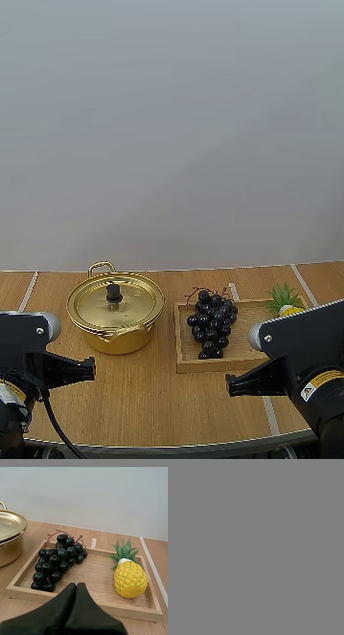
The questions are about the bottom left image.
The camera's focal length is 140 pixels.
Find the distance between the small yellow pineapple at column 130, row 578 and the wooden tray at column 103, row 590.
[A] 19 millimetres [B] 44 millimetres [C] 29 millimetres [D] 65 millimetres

D

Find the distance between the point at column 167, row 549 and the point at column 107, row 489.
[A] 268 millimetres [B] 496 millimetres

A

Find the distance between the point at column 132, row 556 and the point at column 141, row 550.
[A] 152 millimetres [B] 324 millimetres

A

